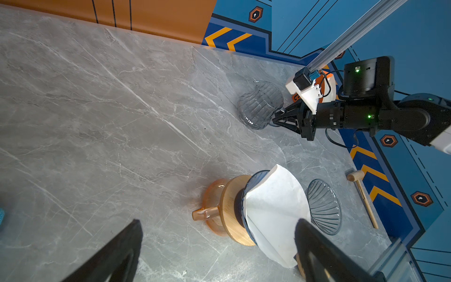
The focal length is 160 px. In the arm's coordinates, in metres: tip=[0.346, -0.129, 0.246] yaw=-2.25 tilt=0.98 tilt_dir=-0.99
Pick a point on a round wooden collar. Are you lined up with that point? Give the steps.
Round wooden collar: at (231, 209)
Where the gripper would land, going straight down: (164, 223)
Offset right in the picture ≈ 0.084 m
Offset up in the picture ≈ 0.017 m
Picture right, in the arm's axes = (cos(yaw), sin(yaw)) = (cos(-2.25), sin(-2.25)) = (-0.628, -0.778)
Picture up, in the arm's axes = (-sin(yaw), cos(yaw)) = (0.778, -0.628)
Move = offset right × picture right + offset up × picture up = 0.084 × (-0.628, -0.778) + 0.017 × (0.778, -0.628) = (-0.040, -0.076) m
Goal = tip + move = (0.346, -0.129) + (-0.040, -0.076) = (0.306, -0.205) m
Length of the move = √((-0.040)² + (-0.076)²) = 0.086 m
Lined up (within 0.02 m)? 0.086 ≥ 0.02, so no
